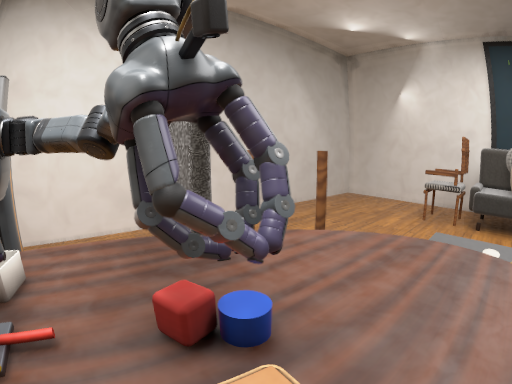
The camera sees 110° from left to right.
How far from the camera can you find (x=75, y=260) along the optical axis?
40.1cm

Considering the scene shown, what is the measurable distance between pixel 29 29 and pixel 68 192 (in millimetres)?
1999

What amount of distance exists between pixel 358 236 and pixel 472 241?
278.8cm

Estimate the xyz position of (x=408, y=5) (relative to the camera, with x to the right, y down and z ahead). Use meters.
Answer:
(2.159, -2.640, 2.673)

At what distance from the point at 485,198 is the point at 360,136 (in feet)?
10.383

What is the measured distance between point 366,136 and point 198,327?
5636 millimetres

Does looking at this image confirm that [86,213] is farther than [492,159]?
No

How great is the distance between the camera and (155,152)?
0.150 metres

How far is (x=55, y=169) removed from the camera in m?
2.330

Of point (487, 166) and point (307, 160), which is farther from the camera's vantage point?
point (307, 160)

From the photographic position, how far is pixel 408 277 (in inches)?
13.65

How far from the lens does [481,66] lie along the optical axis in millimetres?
3012

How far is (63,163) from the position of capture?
7.813 ft

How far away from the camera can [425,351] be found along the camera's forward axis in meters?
0.190

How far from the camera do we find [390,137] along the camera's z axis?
4735 millimetres

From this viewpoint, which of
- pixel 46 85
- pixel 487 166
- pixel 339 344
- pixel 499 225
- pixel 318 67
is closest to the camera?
pixel 339 344

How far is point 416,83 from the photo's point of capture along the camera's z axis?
409.6cm

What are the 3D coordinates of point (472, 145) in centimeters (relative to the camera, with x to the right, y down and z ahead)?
(369.6, -79.4, 343.7)

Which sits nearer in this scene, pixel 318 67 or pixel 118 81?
pixel 118 81

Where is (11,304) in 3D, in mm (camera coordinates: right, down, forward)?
(-332, 153, 229)

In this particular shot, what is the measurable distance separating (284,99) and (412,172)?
2770 mm

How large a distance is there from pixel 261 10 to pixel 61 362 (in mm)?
4326

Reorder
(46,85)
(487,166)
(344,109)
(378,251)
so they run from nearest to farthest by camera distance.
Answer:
(378,251) < (46,85) < (487,166) < (344,109)
